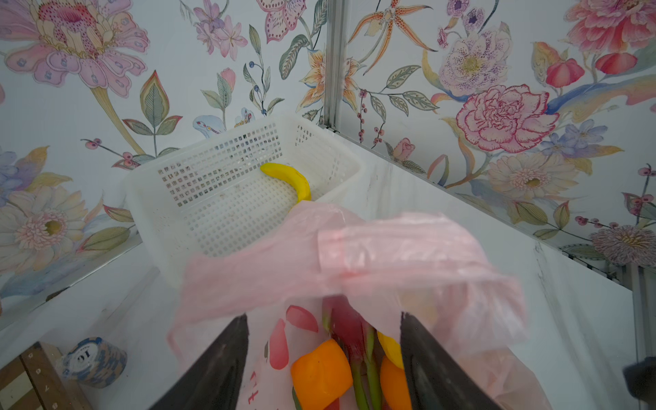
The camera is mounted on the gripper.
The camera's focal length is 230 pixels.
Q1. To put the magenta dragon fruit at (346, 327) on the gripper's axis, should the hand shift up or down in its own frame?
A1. Down.

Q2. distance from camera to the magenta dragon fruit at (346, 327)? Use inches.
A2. About 11.4 inches.

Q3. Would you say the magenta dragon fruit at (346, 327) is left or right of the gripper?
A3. Right.

